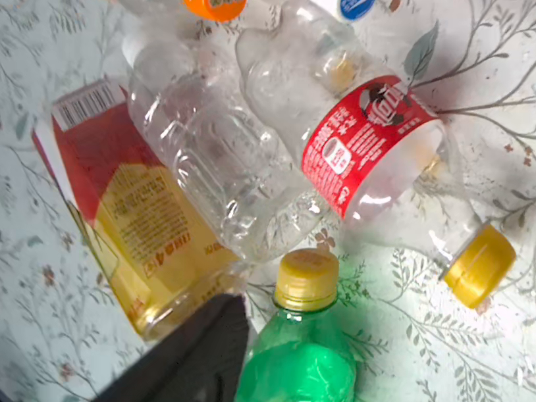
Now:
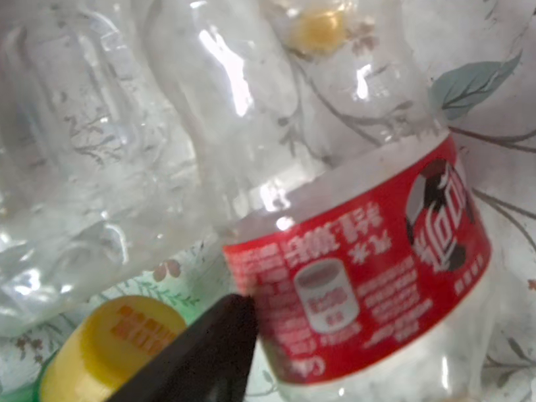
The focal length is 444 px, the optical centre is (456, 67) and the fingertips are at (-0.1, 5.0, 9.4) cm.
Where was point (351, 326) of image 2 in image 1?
[350, 163]
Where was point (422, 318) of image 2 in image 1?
[382, 147]
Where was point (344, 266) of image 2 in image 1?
[338, 138]
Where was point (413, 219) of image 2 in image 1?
[364, 107]
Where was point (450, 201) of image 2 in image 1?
[388, 97]
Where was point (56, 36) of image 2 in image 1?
[223, 120]
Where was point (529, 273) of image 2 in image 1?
[502, 142]
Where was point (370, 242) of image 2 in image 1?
[346, 123]
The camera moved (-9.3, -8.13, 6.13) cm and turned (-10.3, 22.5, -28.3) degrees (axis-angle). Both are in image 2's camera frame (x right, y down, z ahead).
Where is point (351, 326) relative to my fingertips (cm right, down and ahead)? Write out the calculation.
Match in image 1: (350, 163)
Lens distortion: small
With the camera's turn undone = (350, 163) rotated by (10.3, -22.5, 28.3) degrees = (123, -27)
Shift in y = -27 - 326 = -353 px
Pixels from centre = -27 - 67 = -94 px
Depth = (focal length * move down - pixels from centre * move ahead) / shift = (444 * (-8.13) - (-94) * 6.13) / (-353) = (-3609.72 - (-576.22)) / (-353) = -3033.5 / (-353) = 8.6 cm
Right of the camera: about -2.0 cm
Down from the camera: about 4.7 cm
Offset = (right, down, depth) - fingertips = (-2.0, 4.7, 8.6) - (-0.1, 5.0, 9.4) = (-1.9, -0.3, -0.8) cm
Between the fingers? yes
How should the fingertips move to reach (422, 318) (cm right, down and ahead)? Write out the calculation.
Match in image 1: (382, 147)
Lens distortion: small
With the camera's turn undone = (382, 147) rotated by (10.3, -22.5, 28.3) degrees = (173, -24)
Shift in y = -24 - 318 = -342 px
Pixels from centre = -24 - 67 = -91 px
Depth = (focal length * move down - pixels from centre * move ahead) / shift = (444 * (-8.13) - (-91) * 6.13) / (-342) = (-3609.72 - (-557.83)) / (-342) = -3051.89 / (-342) = 8.9 cm
Right of the camera: about -0.7 cm
Down from the camera: about 4.7 cm
Offset = (right, down, depth) - fingertips = (-0.7, 4.7, 8.9) - (-0.1, 5.0, 9.4) = (-0.6, -0.3, -0.5) cm
Between the fingers? yes
